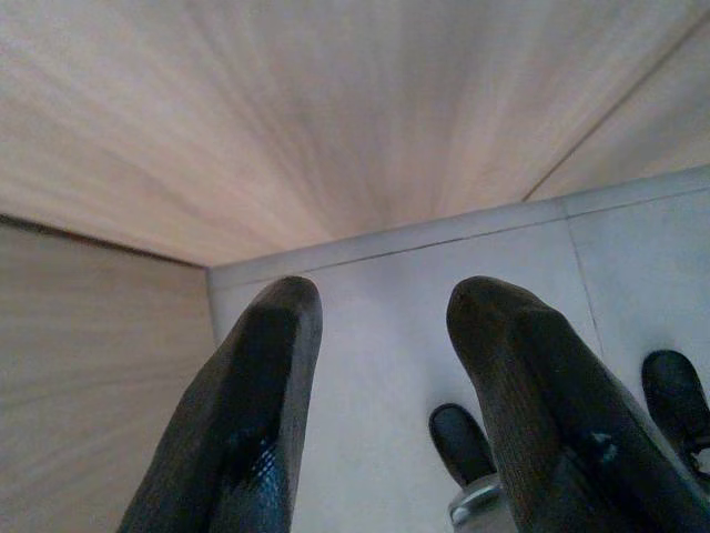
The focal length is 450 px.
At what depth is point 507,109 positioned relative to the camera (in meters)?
0.315

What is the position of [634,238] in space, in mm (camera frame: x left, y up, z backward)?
(-409, 39, -661)

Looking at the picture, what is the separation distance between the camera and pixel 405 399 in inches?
26.58

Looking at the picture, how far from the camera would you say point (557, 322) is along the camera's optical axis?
72 millimetres

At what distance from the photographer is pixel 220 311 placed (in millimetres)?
713

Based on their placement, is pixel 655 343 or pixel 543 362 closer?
pixel 543 362

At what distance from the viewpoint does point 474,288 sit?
9.5 centimetres

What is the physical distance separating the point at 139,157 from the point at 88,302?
7.97 inches

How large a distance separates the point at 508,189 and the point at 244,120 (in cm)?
39.9

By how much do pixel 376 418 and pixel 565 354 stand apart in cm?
65.0

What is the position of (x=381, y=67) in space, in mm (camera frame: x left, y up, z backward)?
(-12, 102, -233)

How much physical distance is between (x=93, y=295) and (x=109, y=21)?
0.326 m

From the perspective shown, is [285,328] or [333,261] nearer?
[285,328]

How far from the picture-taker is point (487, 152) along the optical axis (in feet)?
1.329

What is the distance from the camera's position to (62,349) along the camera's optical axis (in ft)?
1.250

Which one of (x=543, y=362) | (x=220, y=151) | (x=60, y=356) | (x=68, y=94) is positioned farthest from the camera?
(x=60, y=356)

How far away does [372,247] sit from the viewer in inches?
27.45

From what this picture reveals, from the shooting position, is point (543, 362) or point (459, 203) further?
point (459, 203)

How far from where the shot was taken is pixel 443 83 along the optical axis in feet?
0.859

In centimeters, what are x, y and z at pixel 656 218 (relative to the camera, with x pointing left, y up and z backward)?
(-44.1, 6.9, -66.0)

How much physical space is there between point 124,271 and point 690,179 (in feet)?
2.532

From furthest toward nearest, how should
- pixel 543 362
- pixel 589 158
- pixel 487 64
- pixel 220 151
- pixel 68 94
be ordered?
pixel 589 158 > pixel 220 151 > pixel 487 64 > pixel 68 94 > pixel 543 362

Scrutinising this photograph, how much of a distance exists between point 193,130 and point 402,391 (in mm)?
518
